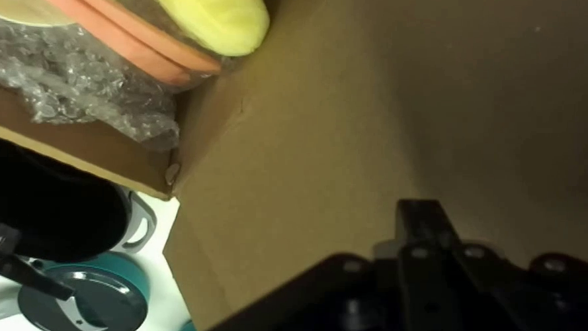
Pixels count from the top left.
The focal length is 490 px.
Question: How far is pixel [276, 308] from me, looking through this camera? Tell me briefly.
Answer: From the lens, pixel [276, 308] is about 10.4 cm away.

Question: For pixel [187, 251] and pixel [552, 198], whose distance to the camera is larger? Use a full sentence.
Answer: Comparing how far pixel [187, 251] and pixel [552, 198] are from the camera, the farther is pixel [187, 251].

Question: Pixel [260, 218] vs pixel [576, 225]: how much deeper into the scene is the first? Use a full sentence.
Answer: The offset in depth of pixel [260, 218] relative to pixel [576, 225] is 9.9 cm.

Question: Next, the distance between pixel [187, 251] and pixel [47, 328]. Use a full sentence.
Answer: Pixel [47, 328] lies at a distance from pixel [187, 251] of about 28.1 cm.

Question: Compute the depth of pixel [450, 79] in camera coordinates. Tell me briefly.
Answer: Pixel [450, 79] sits 18.4 cm from the camera.

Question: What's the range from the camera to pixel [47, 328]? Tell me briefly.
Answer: The camera sees pixel [47, 328] at a depth of 48.4 cm.

